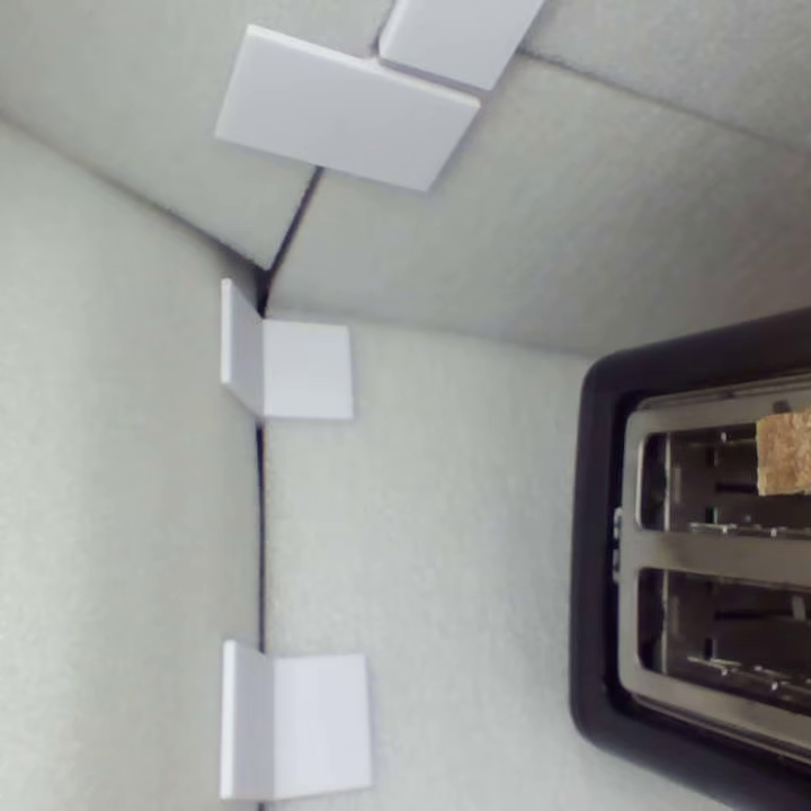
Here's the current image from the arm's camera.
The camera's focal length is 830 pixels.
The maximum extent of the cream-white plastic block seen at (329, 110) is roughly 0.129 m.
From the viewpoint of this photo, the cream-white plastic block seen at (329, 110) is 0.467 m away.
